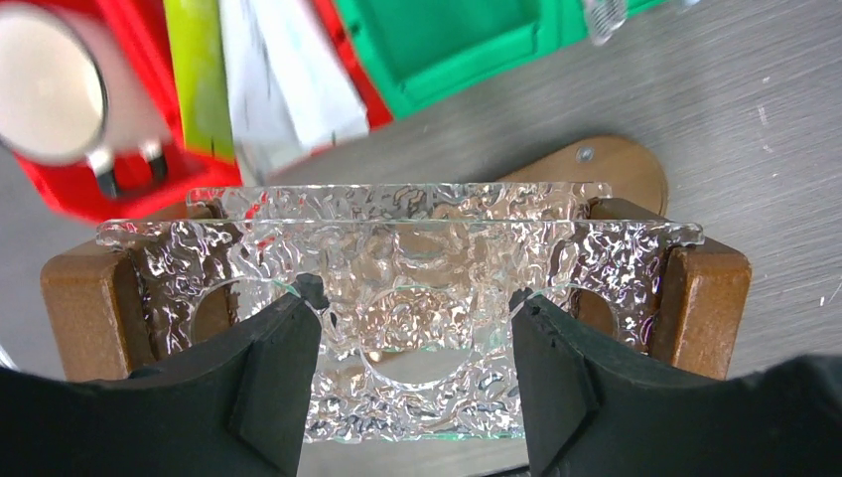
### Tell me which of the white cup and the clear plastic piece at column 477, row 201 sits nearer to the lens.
The clear plastic piece

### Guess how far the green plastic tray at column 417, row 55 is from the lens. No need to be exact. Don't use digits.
Three hundred sixteen millimetres

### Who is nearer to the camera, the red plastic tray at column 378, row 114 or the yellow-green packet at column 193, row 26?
The yellow-green packet

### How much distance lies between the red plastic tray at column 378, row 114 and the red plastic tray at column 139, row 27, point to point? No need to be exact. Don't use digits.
One hundred fifty-two millimetres

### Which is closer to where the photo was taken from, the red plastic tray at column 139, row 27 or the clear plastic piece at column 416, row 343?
The clear plastic piece

